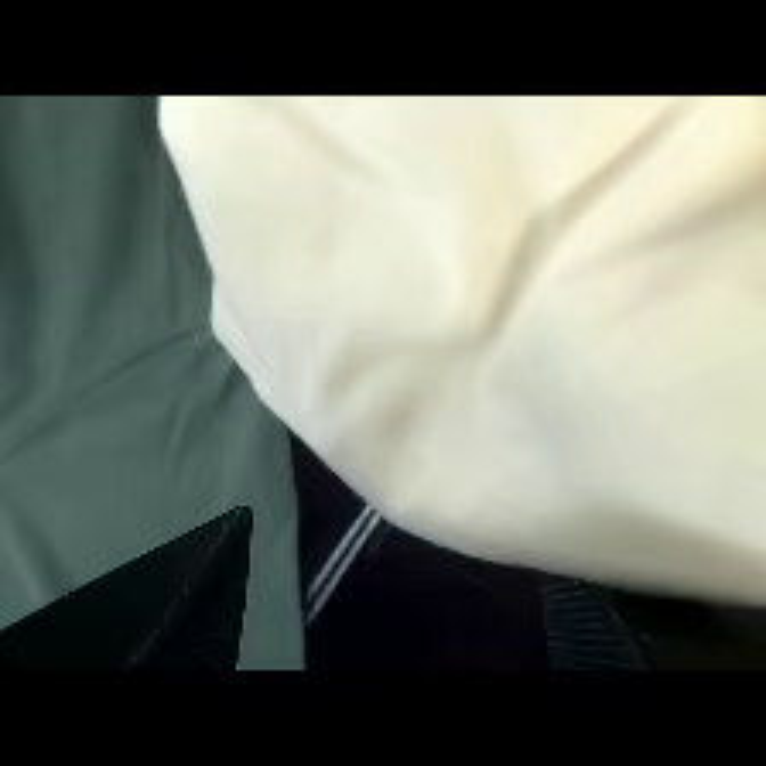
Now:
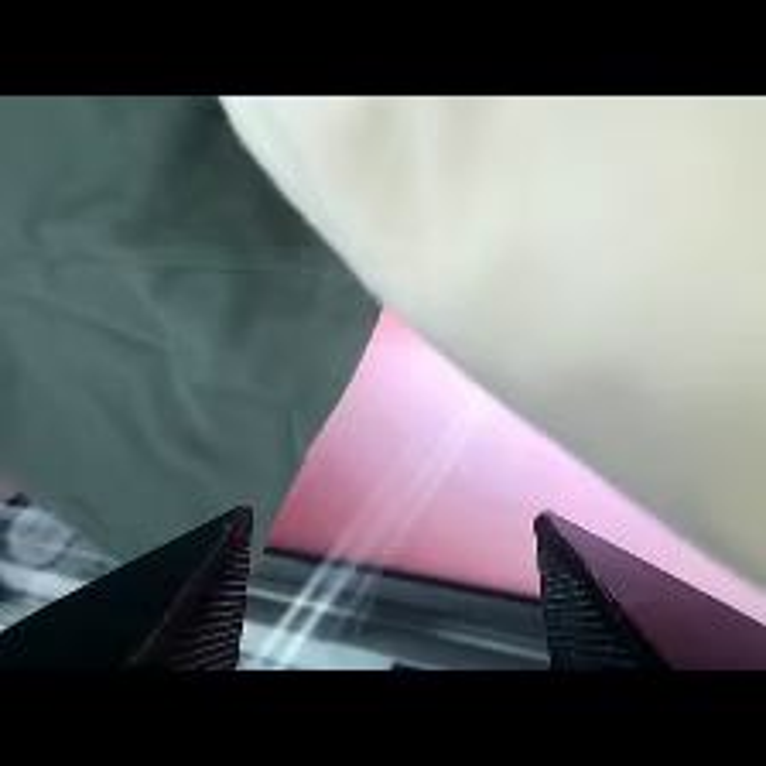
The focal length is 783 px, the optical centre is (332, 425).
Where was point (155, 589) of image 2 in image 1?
on the gripper
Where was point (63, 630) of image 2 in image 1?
on the gripper
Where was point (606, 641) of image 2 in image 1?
on the gripper
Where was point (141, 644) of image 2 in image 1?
on the gripper
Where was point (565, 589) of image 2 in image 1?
on the gripper
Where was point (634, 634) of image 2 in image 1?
on the gripper
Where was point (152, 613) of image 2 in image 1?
on the gripper
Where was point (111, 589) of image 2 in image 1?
on the gripper
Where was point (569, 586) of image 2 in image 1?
on the gripper
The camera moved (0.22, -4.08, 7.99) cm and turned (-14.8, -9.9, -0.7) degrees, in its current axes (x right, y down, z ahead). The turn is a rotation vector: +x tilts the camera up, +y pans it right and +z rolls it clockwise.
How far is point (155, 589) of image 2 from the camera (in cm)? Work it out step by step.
In image 1: it moves with the camera, so can't triangulate
Estimated depth ~ 12.9 cm
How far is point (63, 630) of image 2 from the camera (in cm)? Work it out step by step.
In image 1: it moves with the camera, so can't triangulate
Estimated depth ~ 11.2 cm
